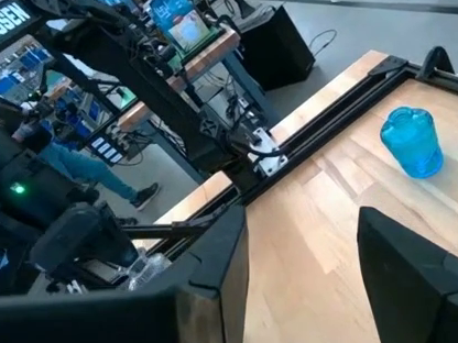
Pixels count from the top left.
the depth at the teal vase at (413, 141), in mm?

The camera is 462 mm from the teal vase at (413, 141).

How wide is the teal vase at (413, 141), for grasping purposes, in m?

I'd estimate 0.064 m.

